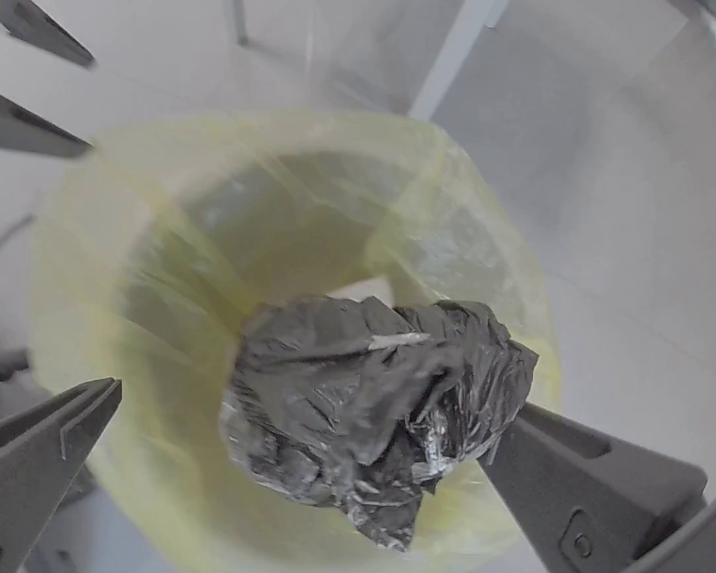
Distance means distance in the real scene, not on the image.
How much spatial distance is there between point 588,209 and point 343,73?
20.63 inches

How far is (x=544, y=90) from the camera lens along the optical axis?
58.0 centimetres

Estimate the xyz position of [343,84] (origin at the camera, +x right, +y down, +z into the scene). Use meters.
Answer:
(-0.010, -0.261, 0.399)

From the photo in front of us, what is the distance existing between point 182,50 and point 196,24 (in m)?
0.048

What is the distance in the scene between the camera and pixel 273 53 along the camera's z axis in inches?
14.19

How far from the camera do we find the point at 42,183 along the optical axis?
0.825 ft

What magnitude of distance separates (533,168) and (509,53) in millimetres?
233

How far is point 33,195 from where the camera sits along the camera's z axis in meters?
0.247

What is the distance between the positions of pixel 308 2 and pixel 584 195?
23.45 inches

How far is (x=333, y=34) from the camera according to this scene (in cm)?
39.6

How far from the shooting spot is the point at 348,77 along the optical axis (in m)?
0.402

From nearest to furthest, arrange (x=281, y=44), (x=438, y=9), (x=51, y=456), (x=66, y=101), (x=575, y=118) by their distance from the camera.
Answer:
(x=51, y=456) < (x=66, y=101) < (x=281, y=44) < (x=438, y=9) < (x=575, y=118)

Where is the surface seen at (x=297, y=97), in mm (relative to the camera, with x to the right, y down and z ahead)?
(-67, -229, 373)

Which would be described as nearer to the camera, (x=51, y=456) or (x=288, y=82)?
(x=51, y=456)

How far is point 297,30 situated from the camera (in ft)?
1.228

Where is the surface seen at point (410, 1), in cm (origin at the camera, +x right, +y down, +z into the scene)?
(11.5, -46.2, 45.7)

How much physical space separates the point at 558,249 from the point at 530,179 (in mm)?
126

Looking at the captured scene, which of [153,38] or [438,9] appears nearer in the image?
[153,38]

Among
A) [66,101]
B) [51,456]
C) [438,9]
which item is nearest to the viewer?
[51,456]

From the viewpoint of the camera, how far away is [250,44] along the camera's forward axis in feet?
1.139

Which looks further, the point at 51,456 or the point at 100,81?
the point at 100,81

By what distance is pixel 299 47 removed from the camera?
0.375 m

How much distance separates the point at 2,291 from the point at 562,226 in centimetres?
79.7
